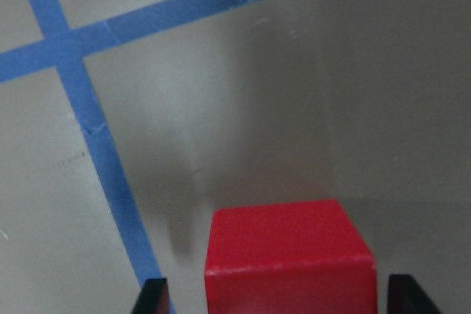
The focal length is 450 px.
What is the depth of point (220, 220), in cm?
16.6
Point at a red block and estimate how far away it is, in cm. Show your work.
Position in the image: (291, 269)
Opposite edges: (205, 282), (375, 282)
Apparent span = 375 − 205 = 170 px
Real span ≈ 4.9 cm
Depth = focal length × real span / apparent span = 450 × 4.9 / 170 = 13.0 cm
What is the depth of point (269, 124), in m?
0.170
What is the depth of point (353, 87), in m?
0.168
